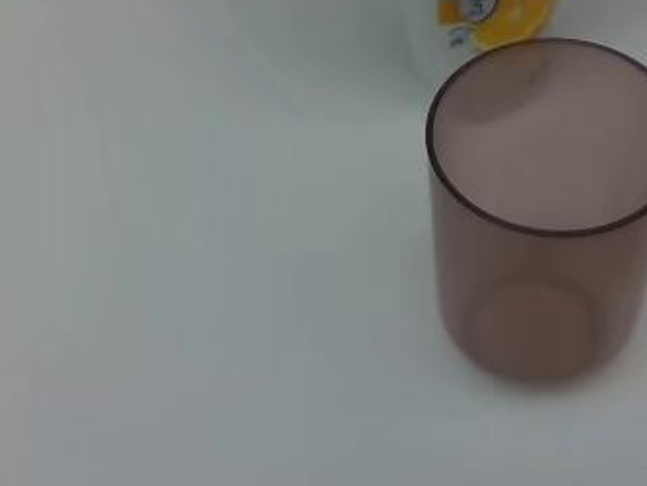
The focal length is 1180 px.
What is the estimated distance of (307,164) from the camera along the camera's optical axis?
0.449 metres

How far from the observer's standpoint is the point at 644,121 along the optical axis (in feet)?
1.113

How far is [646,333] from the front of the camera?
15.72 inches

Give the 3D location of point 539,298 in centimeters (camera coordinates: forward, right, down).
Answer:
(33.3, 6.1, 1.6)

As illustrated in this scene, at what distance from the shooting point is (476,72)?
339mm

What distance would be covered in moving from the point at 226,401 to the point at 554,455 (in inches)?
4.25

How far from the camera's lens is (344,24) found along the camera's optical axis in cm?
48.9

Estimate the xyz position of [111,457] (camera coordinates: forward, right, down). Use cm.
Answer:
(38.5, -6.8, 6.9)

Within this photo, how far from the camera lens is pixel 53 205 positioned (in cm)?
44.4

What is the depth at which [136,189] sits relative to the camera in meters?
0.446

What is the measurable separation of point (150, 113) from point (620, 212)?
7.88 inches

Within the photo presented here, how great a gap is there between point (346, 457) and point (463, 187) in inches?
3.80

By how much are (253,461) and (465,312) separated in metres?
0.084

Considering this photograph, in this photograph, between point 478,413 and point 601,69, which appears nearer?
point 601,69

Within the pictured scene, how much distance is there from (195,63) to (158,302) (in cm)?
11.4

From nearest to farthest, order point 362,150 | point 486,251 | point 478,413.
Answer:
1. point 486,251
2. point 478,413
3. point 362,150

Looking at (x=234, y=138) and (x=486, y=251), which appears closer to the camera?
(x=486, y=251)

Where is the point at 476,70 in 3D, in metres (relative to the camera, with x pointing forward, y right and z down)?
(0.338, 0.044, -0.049)

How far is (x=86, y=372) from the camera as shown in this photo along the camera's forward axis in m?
0.404

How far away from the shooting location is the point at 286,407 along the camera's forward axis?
39.1 centimetres

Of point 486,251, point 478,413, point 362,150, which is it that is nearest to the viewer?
point 486,251

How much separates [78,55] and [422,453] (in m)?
0.224

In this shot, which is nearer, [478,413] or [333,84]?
[478,413]
